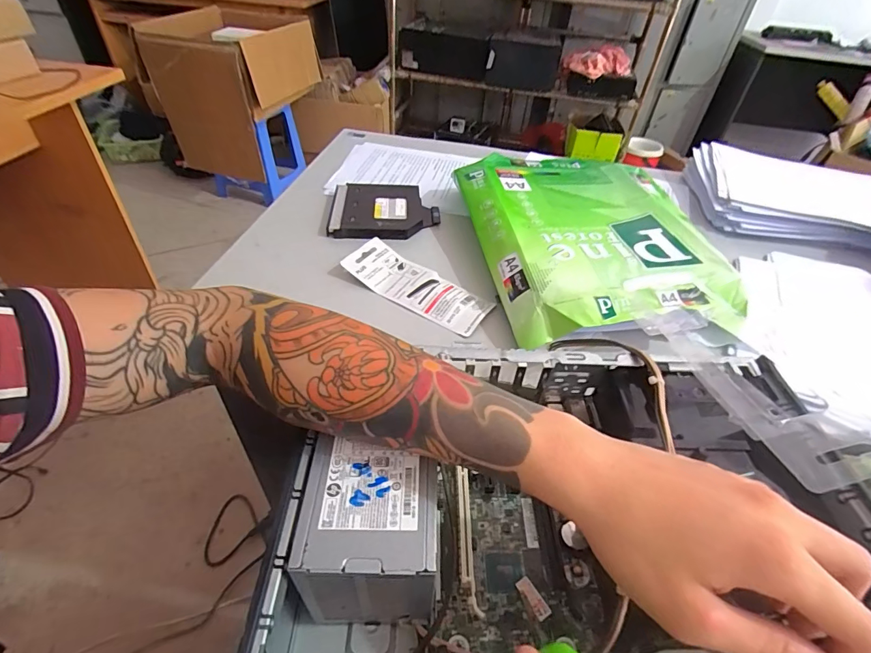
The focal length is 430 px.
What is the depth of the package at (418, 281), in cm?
51.2
